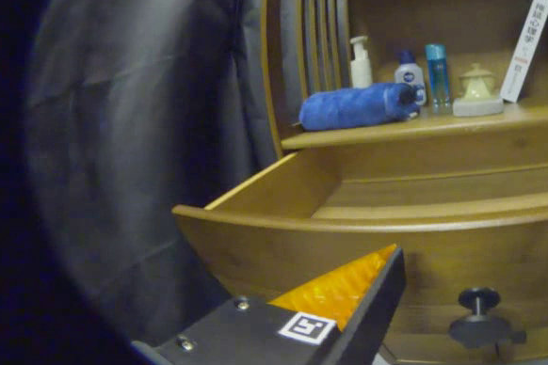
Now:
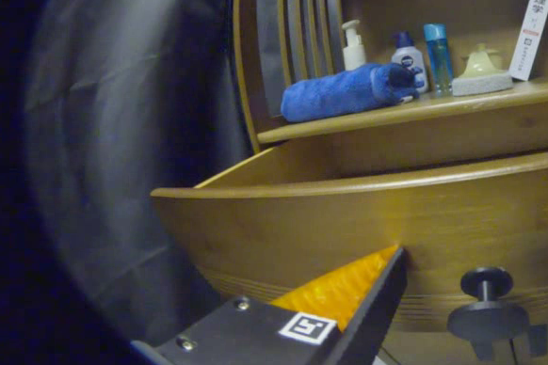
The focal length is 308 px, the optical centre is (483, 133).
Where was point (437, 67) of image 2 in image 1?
[435, 83]
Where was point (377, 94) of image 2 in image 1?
[389, 112]
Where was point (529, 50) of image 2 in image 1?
[519, 75]
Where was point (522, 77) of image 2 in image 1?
[511, 99]
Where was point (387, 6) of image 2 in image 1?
[390, 20]
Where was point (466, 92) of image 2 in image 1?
[465, 114]
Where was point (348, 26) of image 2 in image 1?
[356, 41]
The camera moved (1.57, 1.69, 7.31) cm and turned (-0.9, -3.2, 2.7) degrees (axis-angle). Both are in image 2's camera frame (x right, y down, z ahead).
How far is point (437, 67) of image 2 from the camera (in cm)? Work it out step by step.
In image 1: (435, 83)
Lens distortion: too large to triangulate
Depth ≈ 55.3 cm
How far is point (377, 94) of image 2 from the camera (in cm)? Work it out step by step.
In image 1: (389, 112)
Lens distortion: too large to triangulate
Depth ≈ 34.8 cm
